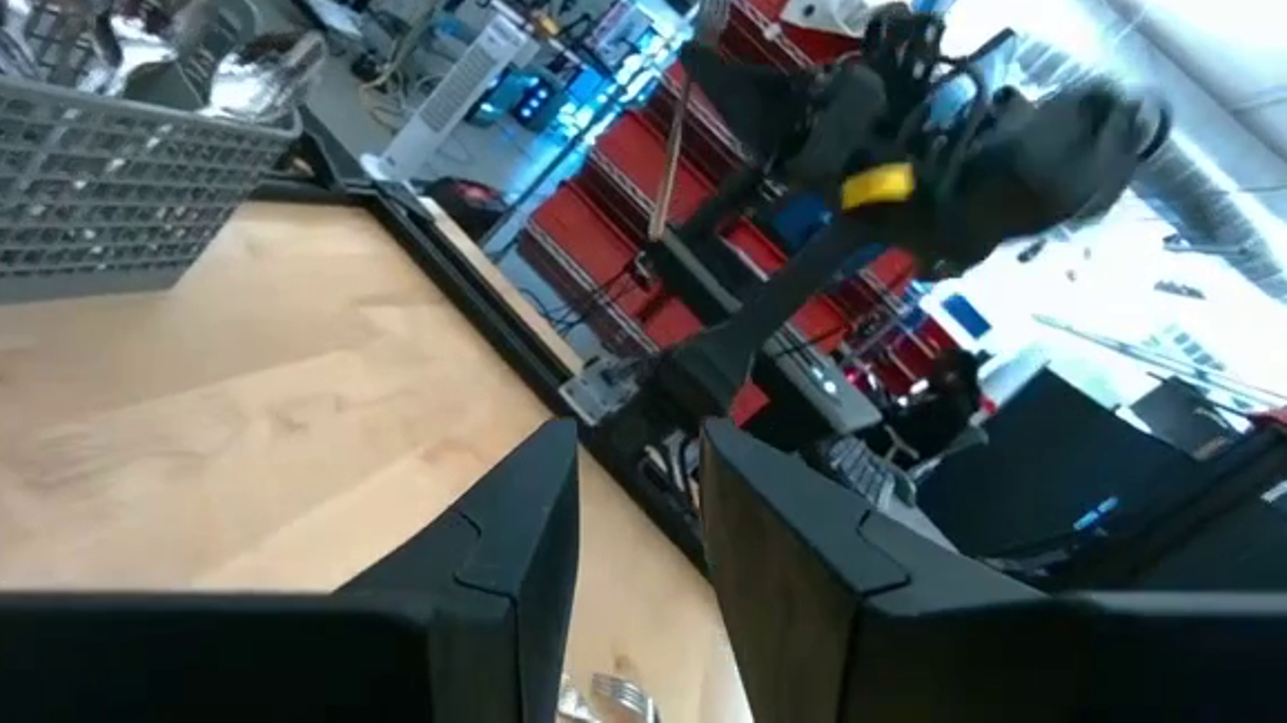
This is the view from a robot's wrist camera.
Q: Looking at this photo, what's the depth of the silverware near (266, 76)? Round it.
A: About 36 centimetres.
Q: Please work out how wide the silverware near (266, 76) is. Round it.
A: About 5 centimetres.
